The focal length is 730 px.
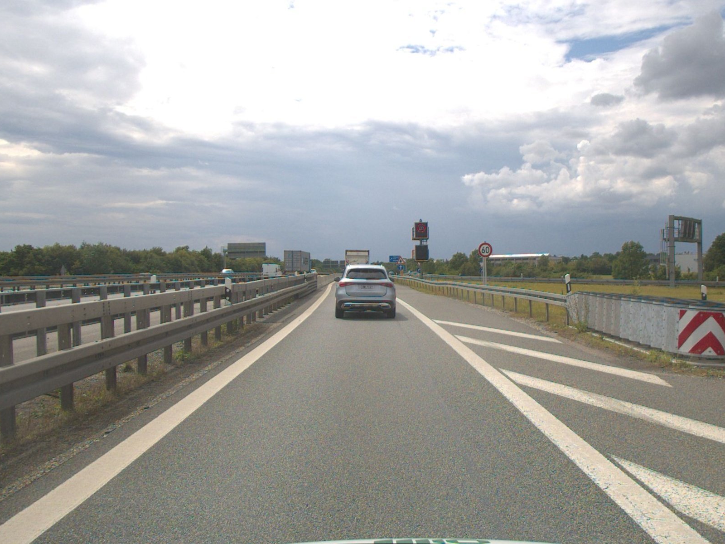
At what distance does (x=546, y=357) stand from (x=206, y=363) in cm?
589

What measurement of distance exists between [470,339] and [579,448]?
9.98 m

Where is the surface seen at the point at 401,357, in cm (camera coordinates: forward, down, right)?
(1298, 144, 70)

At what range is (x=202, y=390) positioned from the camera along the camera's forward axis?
9439mm

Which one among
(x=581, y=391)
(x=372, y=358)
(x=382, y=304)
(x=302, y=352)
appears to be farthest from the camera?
(x=382, y=304)

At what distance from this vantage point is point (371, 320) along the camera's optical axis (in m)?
22.8

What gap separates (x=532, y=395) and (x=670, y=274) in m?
76.1

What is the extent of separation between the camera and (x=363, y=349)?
46.5ft

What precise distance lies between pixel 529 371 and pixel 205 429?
5692mm

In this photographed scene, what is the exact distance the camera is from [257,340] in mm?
16560

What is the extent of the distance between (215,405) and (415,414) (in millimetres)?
2365

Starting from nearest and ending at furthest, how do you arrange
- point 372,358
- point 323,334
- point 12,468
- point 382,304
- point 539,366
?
1. point 12,468
2. point 539,366
3. point 372,358
4. point 323,334
5. point 382,304

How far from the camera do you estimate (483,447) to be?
20.7 ft

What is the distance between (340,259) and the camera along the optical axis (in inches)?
2625

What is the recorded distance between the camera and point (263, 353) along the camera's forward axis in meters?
13.7

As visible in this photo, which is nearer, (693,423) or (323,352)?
(693,423)

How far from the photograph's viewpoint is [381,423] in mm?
7356

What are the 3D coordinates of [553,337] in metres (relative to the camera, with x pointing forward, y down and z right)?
(17.05, 1.47, 4.51)

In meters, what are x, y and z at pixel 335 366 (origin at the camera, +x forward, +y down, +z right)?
(11.98, 1.47, -0.44)

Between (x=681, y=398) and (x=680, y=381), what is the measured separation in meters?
1.51

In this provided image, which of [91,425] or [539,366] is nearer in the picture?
[91,425]

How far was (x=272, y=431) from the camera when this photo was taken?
7017 millimetres

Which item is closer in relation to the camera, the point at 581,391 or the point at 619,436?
the point at 619,436
